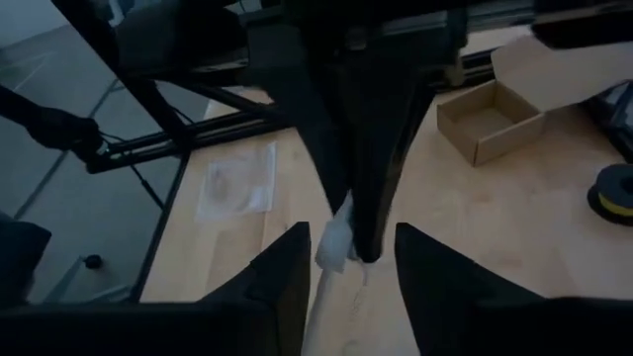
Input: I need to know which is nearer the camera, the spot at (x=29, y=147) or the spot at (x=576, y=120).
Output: the spot at (x=576, y=120)
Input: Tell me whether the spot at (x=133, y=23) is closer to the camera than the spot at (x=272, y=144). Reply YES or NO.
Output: YES
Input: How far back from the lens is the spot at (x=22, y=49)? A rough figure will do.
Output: 432 cm
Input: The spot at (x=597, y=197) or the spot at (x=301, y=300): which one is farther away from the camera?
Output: the spot at (x=597, y=197)
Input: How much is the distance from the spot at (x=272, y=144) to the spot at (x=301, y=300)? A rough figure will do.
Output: 58 cm
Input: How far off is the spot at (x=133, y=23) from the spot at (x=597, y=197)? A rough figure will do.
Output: 50 cm
